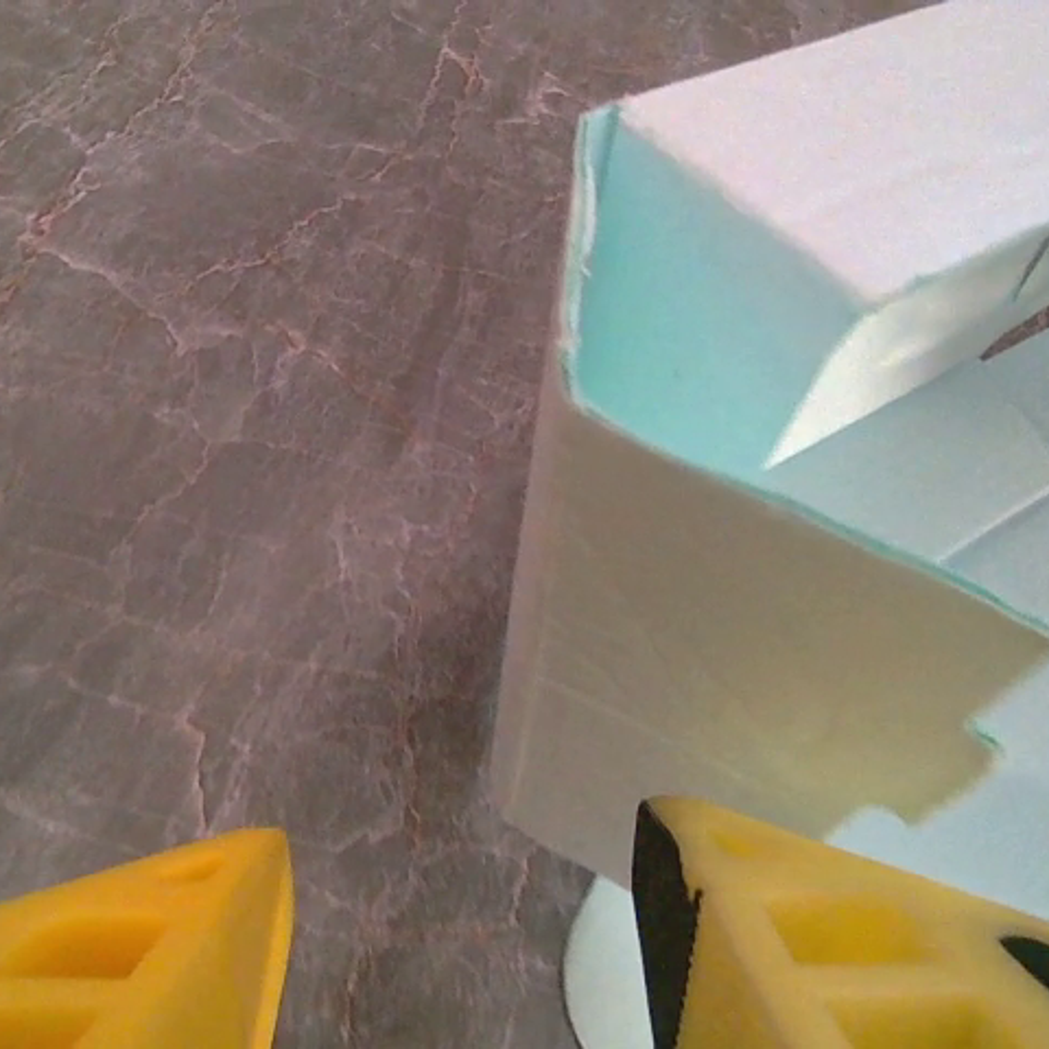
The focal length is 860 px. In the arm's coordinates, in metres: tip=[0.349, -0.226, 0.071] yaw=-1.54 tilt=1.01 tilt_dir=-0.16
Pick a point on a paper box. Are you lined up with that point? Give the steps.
Paper box: at (846, 217)
Going straight down, the gripper lands at: (365, 906)
Error right in the image ≈ 0.027 m
Error up in the image ≈ 0.053 m
Image right, in the arm's axes = (cos(yaw), sin(yaw)) = (cos(-1.54), sin(-1.54)) = (0.031, -1.000)
Image up, in the arm's axes = (-sin(yaw), cos(yaw)) = (1.000, 0.031)
Move = error right · image right + error up · image up = 0.027 · (0.031, -1.000) + 0.053 · (1.000, 0.031) = (0.054, -0.025) m
Goal = tip + move = (0.349, -0.226) + (0.054, -0.025) = (0.403, -0.251) m
Length of the move = √(0.054² + (-0.025)²) = 0.060 m
Lined up (within 0.02 m)? 0.060 ≥ 0.02, so no
